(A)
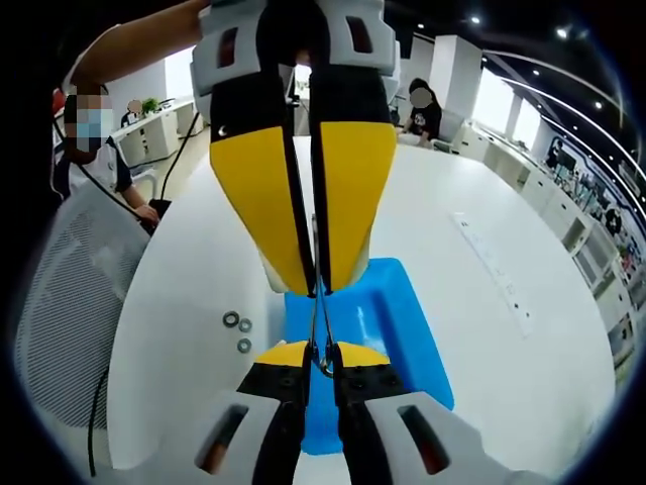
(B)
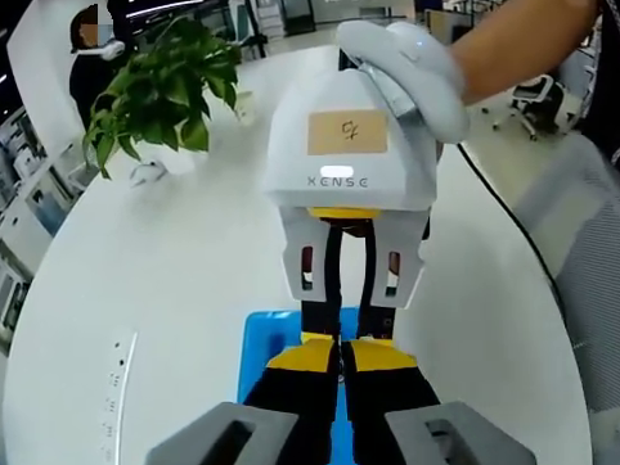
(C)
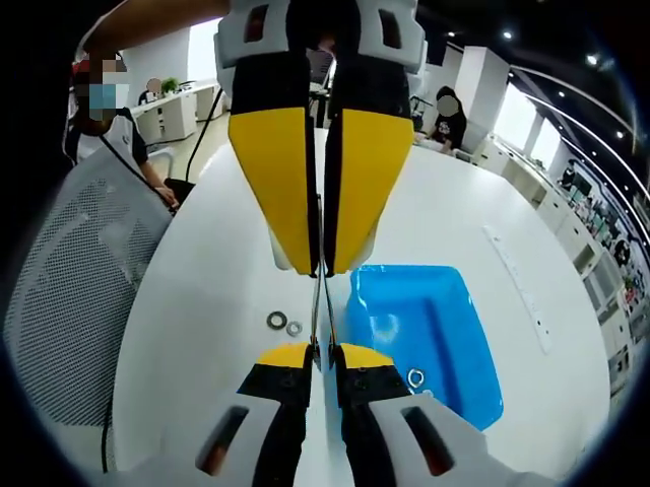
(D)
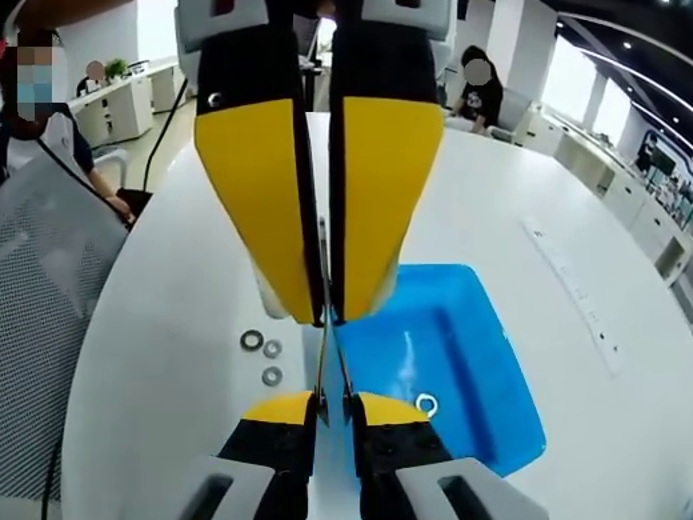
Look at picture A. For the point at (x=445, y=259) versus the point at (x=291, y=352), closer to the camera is the point at (x=291, y=352).
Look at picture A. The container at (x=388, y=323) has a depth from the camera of 0.215 m.
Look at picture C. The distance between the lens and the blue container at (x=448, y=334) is 0.190 m.
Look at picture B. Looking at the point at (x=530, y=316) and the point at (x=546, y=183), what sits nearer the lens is the point at (x=530, y=316).
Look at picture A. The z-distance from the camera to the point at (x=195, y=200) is 0.360 m.
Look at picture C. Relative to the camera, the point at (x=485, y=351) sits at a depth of 0.137 m.
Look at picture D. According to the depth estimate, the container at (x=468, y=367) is 0.207 m from the camera.
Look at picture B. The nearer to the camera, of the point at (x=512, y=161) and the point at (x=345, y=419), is the point at (x=345, y=419).
